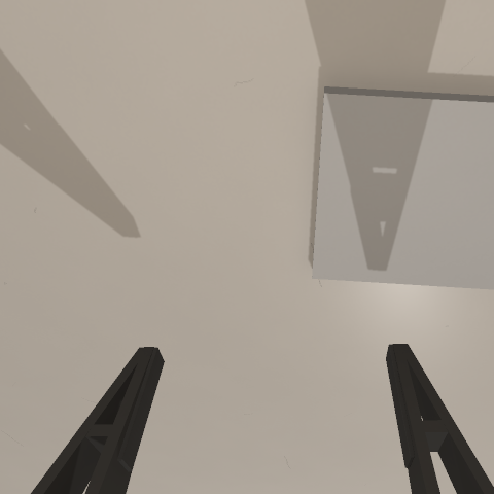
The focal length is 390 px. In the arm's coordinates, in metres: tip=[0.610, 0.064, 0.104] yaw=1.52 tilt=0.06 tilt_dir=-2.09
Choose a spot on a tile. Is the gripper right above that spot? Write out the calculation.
Tile: at (432, 183)
Where the gripper would land: (282, 288)
Offset right in the picture ~ 0.040 m
Offset up in the picture ~ 0.042 m
Picture right, in the arm's axes = (cos(yaw), sin(yaw)) = (cos(1.52), sin(1.52)) = (0.051, 0.999)
Picture up, in the arm's axes = (-sin(yaw), cos(yaw)) = (-0.999, 0.051)
Move = offset right * picture right + offset up * picture up = 0.040 * (0.051, 0.999) + 0.042 * (-0.999, 0.051) = (-0.040, 0.042) m
New position = tip + move = (0.610, 0.064) + (-0.040, 0.042) = (0.570, 0.106) m
Length of the move = sqrt((-0.040)**2 + 0.042**2) = 0.058 m
Lined up (within 0.02 m)? 0.058 >= 0.02, so no
